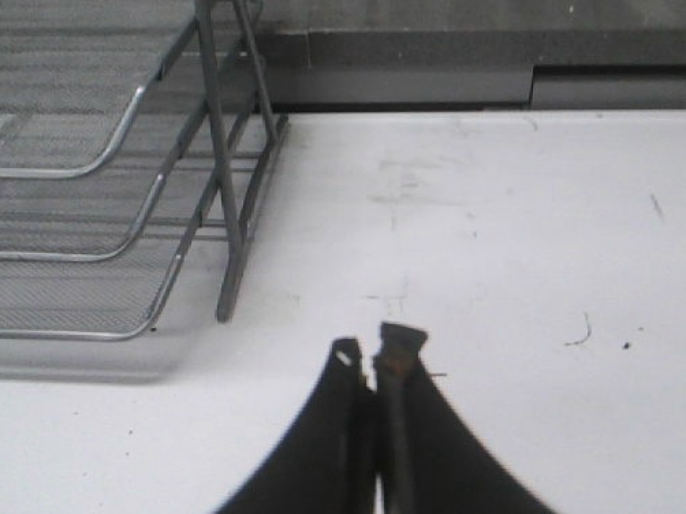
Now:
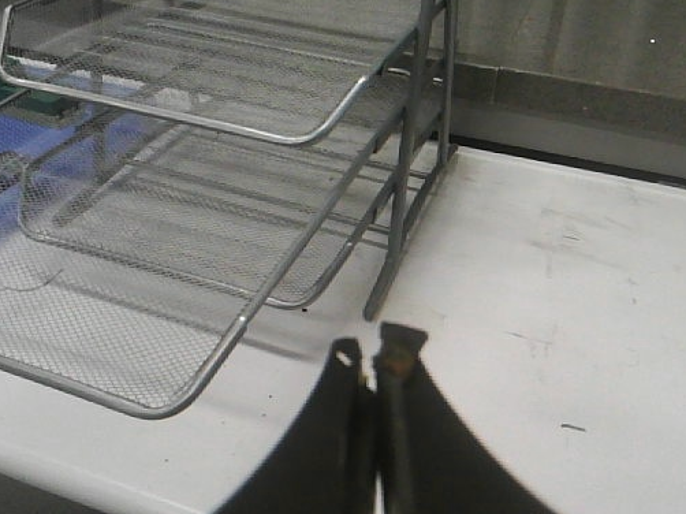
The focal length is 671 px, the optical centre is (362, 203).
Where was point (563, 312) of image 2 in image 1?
[412, 262]
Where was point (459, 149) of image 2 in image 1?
[290, 118]
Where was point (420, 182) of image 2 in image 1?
[253, 163]
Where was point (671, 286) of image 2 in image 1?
[506, 211]
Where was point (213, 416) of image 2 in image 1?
[72, 470]
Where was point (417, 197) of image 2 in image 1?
[253, 179]
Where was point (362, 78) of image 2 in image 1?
[139, 89]
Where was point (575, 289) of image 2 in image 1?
[421, 236]
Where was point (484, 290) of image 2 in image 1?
[334, 260]
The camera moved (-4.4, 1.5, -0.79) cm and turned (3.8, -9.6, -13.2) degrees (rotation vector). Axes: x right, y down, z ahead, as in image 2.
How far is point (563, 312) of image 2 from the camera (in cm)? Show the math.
Match in image 1: (412, 262)
Lens distortion: small
With the camera's turn undone = (412, 262) rotated by (-3.8, 9.6, 13.2) degrees = (507, 332)
Disparity in x = 507 - 563 = -56 px
Pixels from centre = 507 - 362 = 145 px
Depth = (focal length × move right - pixels from centre × move ahead) / disparity = (671 × (-4.4) - 145 × (-0.79)) / (-56) = (-2952.4 - (-114.55)) / (-56) = -2837.85 / (-56) = 50.7 cm
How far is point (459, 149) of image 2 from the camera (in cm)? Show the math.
Match in image 1: (290, 118)
Lens distortion: small
With the camera's turn undone = (290, 118) rotated by (-3.8, 9.6, 13.2) degrees = (418, 162)
Disparity in x = 418 - 459 = -41 px
Pixels from centre = 418 - 362 = 56 px
Depth = (focal length × move right - pixels from centre × move ahead) / disparity = (671 × (-4.4) - 56 × (-0.79)) / (-41) = (-2952.4 - (-44.24)) / (-41) = -2908.16 / (-41) = 70.9 cm
